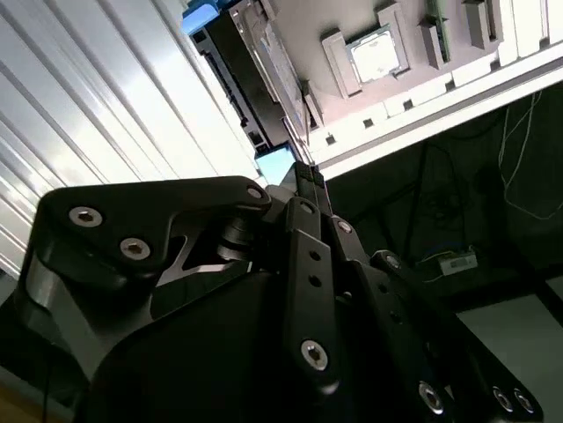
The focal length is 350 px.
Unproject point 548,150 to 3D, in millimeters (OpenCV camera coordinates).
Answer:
(966, -214, 1240)

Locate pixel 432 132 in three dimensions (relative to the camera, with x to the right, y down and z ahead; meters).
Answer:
(0.150, -0.076, 0.342)

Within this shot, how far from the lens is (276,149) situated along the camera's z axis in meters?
0.186

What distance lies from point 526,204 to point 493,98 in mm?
1295

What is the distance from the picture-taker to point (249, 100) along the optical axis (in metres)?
0.174

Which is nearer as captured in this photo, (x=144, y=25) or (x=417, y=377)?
(x=417, y=377)

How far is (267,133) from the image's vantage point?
18.4 cm

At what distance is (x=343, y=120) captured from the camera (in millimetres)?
337

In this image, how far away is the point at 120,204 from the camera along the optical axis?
3.20 inches

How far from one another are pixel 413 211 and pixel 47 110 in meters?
1.244

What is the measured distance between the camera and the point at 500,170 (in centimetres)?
128.2

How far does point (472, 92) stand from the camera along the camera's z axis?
0.322 metres

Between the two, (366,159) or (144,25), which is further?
(366,159)

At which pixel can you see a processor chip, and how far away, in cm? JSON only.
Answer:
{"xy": [378, 55], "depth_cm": 28.6}

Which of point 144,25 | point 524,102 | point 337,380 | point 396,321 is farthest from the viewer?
point 524,102

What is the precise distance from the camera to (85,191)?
7.9 centimetres

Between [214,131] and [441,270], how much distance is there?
4.802 ft

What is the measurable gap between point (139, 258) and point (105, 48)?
1.000 feet
